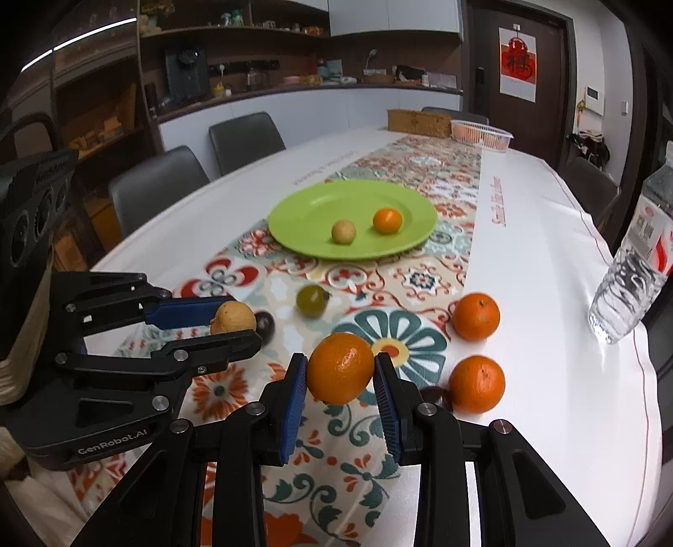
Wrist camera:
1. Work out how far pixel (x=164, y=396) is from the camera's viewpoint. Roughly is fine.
The depth is 76 mm.
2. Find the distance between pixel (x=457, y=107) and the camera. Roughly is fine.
About 1367 mm.
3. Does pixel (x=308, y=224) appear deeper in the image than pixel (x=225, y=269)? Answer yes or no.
yes
